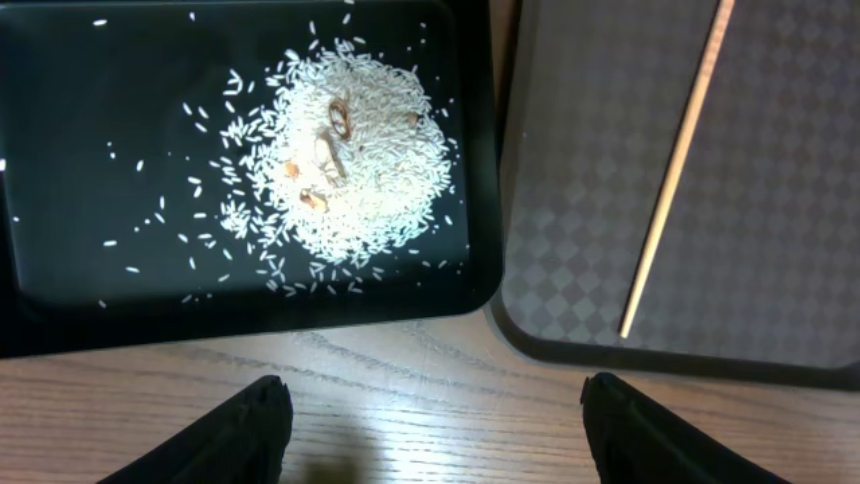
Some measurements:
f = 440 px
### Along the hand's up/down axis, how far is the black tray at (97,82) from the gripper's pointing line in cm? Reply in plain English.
The up/down offset of the black tray at (97,82) from the tool axis, in the gripper's frame, is 4.7cm up.

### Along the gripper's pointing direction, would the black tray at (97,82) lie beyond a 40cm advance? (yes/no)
no

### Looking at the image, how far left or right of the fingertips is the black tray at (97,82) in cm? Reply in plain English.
The side-to-side move that centers the gripper on the black tray at (97,82) is 18.3cm to the left.

